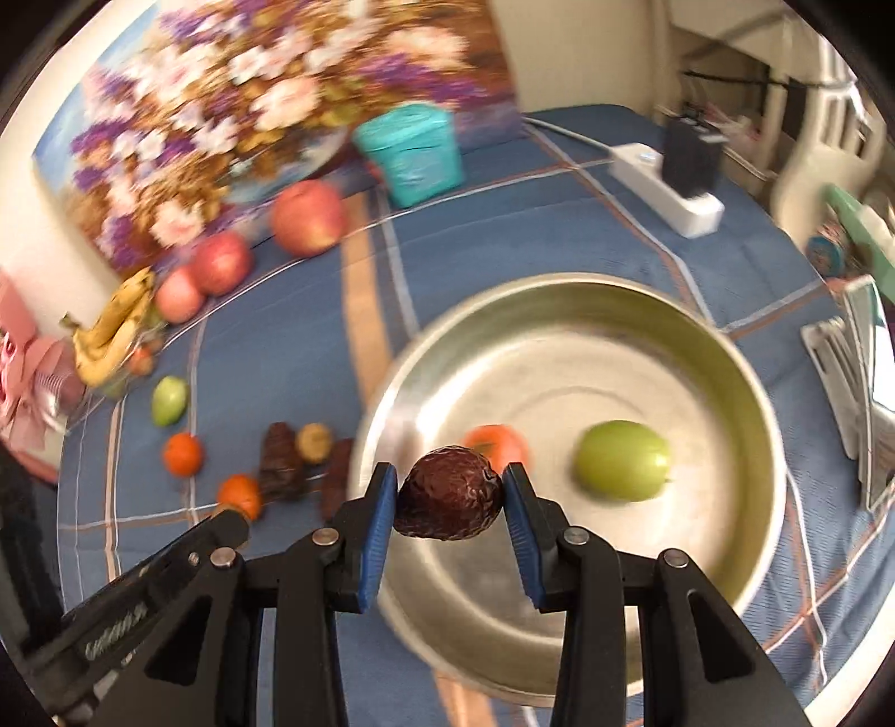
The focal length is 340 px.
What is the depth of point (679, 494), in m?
0.154
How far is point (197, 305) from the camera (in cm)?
33.6
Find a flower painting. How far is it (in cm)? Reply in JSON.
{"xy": [252, 123], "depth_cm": 24.6}
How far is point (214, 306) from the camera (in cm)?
33.4
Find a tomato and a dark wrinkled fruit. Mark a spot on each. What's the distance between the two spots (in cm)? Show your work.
Tomato: pixel (498, 440), depth ≈ 16.5 cm
Dark wrinkled fruit: pixel (447, 494), depth ≈ 10.9 cm
Offset in the image plane ≈ 2.6 cm
Depth offset = 16.5 − 10.9 = 5.6 cm
Total distance = √(offset in the image plane² + depth offset²) = √(2.6² + 5.6²) = 6.2 cm
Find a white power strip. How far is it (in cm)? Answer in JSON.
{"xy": [667, 189], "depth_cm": 21.1}
